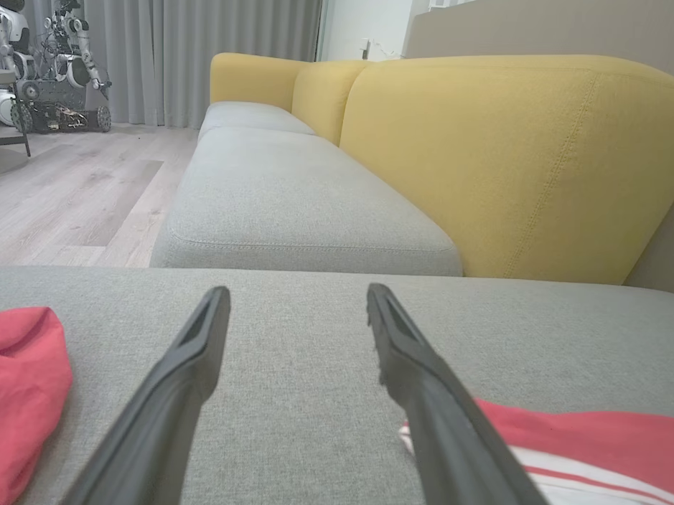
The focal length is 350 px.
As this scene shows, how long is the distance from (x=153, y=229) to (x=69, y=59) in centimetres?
224.4

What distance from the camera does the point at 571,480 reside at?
0.197 m

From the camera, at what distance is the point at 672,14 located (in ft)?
2.292

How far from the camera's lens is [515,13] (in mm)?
1082

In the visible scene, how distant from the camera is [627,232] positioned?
655mm

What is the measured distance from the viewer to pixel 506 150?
654 millimetres

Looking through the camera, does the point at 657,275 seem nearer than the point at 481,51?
Yes

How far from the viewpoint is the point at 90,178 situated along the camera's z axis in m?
1.620

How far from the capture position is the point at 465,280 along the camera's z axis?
483mm

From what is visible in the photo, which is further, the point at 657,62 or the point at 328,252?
the point at 657,62

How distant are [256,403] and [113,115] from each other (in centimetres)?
371.4

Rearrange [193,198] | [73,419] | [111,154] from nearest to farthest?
[73,419], [193,198], [111,154]

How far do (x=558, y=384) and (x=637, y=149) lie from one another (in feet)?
1.577

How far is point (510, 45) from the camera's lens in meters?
1.099

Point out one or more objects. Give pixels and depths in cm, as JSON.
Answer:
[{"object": "yellow backrest", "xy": [517, 158], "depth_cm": 63.0}]

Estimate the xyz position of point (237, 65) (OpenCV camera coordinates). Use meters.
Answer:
(-0.712, -1.351, 2.492)

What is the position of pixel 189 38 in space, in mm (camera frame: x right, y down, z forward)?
(-1285, -1887, 2974)

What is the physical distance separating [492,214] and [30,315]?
68.5 cm
